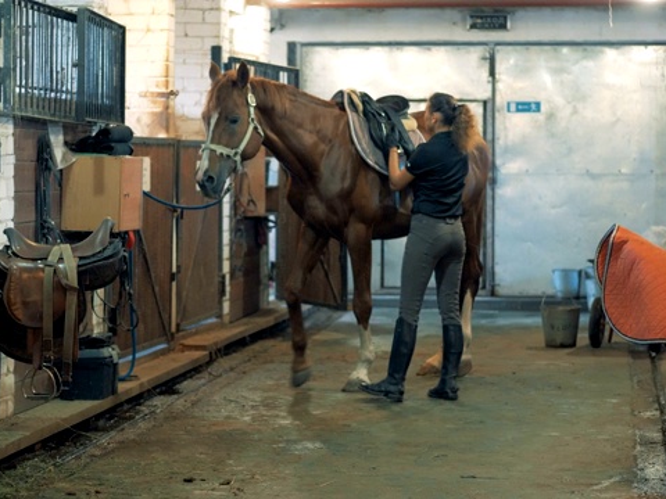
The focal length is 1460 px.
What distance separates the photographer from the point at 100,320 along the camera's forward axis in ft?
27.3

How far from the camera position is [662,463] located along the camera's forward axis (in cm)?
671

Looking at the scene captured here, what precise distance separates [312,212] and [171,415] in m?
1.54

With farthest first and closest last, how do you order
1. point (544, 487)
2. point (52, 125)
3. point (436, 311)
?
point (436, 311) > point (52, 125) > point (544, 487)

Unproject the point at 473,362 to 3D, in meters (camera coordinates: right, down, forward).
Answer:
(0.97, 0.78, 10.09)

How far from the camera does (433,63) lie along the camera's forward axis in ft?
44.5

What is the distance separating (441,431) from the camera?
293 inches

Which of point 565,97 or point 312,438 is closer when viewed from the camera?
point 312,438

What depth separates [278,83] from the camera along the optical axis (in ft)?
28.6

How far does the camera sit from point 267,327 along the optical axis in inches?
458

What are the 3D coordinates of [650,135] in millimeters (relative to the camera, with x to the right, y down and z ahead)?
(2910, -1051, 13462)

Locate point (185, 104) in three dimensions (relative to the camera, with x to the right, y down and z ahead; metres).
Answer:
(-1.12, -1.10, 11.11)

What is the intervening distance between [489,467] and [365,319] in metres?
2.36

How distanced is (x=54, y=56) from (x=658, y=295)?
12.6 feet

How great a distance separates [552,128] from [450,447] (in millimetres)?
6977

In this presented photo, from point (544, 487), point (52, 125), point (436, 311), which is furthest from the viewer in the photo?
point (436, 311)

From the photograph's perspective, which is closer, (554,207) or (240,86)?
(240,86)

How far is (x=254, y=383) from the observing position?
908cm

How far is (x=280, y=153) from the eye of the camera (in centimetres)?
865

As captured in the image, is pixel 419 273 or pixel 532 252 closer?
pixel 419 273

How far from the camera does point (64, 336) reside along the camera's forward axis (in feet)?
21.9

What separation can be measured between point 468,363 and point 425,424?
190 centimetres

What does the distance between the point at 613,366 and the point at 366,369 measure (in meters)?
2.02
